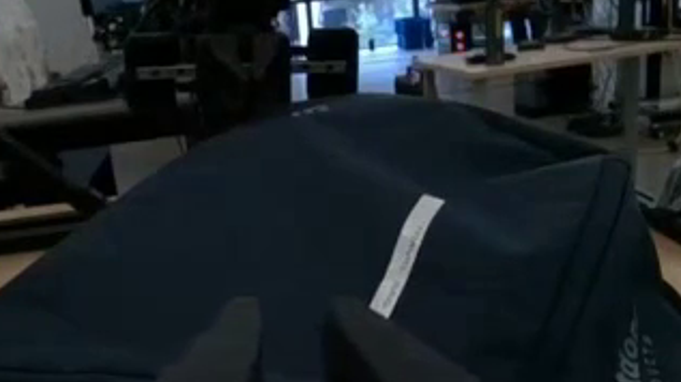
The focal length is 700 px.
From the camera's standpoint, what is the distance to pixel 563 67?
273.8 cm

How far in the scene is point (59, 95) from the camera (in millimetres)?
1182

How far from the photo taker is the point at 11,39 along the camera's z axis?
2.419 meters

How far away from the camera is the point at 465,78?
2.677 metres

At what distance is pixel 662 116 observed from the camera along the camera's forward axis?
3.759m

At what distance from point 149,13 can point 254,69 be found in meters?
0.110

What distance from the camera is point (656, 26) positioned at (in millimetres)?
3548

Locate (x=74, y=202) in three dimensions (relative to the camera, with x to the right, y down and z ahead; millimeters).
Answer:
(-286, 12, 714)

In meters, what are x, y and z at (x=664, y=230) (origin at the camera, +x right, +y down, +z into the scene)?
(0.254, 0.032, 0.600)

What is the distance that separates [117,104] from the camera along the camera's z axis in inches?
43.29

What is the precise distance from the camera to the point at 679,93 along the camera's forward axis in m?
3.677

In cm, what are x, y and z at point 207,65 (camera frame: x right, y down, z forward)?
(-10.2, -9.5, 52.3)

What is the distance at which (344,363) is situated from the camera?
9.2 centimetres
